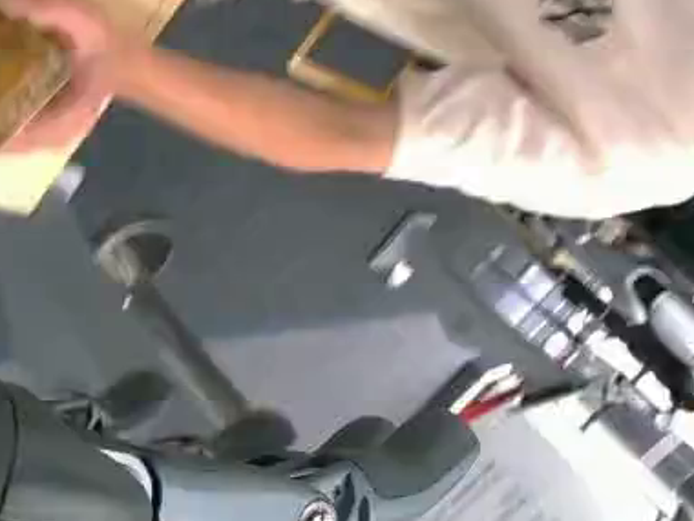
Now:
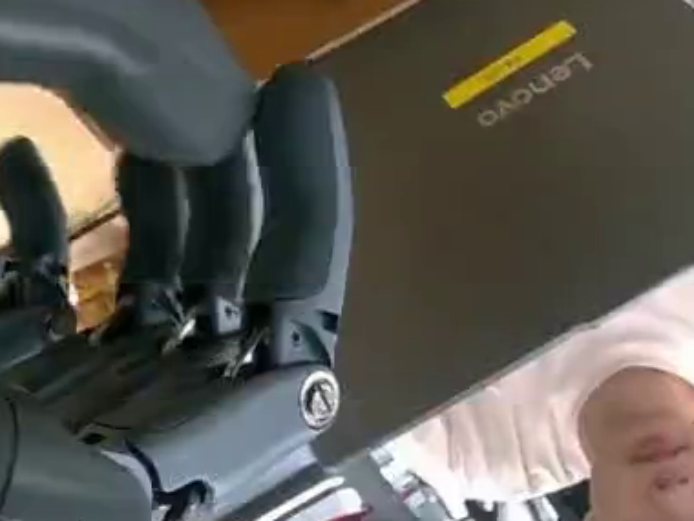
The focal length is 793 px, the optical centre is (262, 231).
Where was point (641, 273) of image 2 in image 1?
out of view
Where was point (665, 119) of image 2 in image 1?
out of view
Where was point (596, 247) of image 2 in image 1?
out of view
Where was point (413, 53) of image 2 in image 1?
out of view
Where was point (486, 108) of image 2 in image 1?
out of view
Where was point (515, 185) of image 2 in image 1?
out of view
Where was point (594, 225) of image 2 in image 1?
out of view
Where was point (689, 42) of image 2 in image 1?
out of view
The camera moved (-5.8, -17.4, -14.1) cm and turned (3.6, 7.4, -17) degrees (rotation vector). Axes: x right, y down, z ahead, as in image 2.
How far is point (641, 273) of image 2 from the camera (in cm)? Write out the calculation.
Match in image 1: out of view, so can't triangulate
Estimated depth: about 33.6 cm
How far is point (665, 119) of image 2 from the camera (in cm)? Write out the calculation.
Match in image 1: out of view, so can't triangulate
Estimated depth: about 36.8 cm
